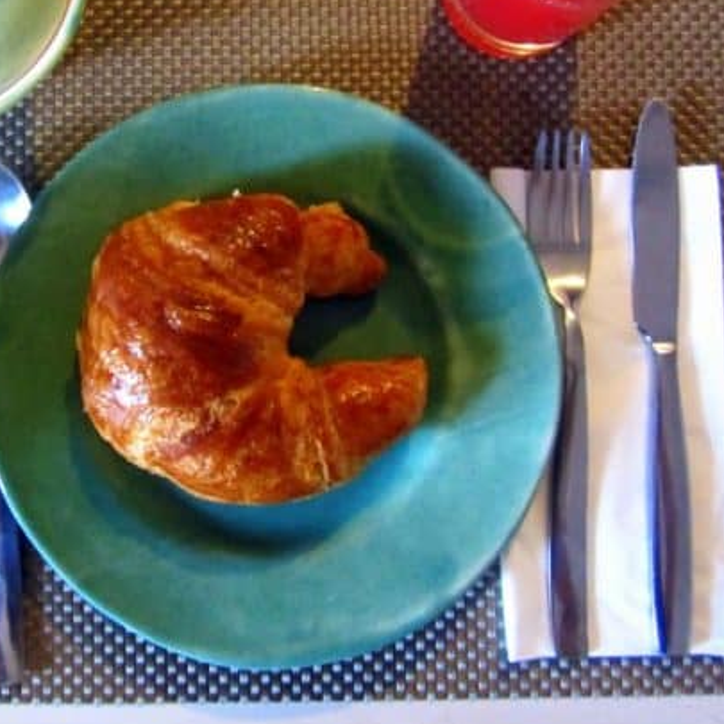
Can you tell how far the woven placemat @ (133, 56) is from the camera? Reply in plain English.
Answer:
It's 24.3 inches away.
Is the knife @ (665, 374) less than 40 inches from the camera?
Answer:
Yes
Tell me the distance from the viewpoint to the fork @ (565, 290). Reply in plain English.
Answer:
It's 23.4 inches away.
How far away does the surface at (215, 303) sit from the point where this was shot? Reply in plain English.
Answer:
Maybe 21.4 inches.
I want to know how far the white paper napkin @ (631, 438) is from the camera. Reply in plain English.
Answer:
Around 23.4 inches.
